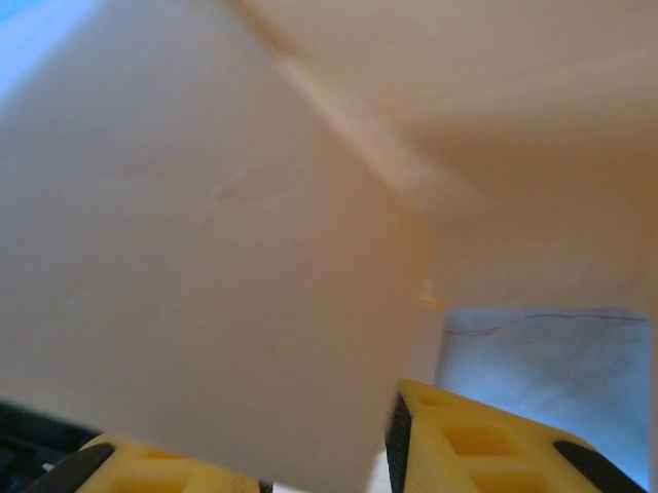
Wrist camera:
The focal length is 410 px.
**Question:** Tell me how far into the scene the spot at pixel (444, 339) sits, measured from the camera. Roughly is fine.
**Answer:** 12 centimetres

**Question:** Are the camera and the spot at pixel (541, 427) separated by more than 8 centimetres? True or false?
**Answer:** False

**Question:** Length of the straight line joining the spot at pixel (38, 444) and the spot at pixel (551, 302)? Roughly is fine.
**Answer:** 17 centimetres

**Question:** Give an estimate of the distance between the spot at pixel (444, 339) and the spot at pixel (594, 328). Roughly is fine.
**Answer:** 4 centimetres

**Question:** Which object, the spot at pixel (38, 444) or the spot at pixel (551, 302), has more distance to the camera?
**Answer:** The spot at pixel (38, 444)

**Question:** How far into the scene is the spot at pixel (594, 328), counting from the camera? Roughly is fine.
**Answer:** 10 centimetres

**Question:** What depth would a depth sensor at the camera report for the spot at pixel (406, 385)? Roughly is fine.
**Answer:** 8 centimetres

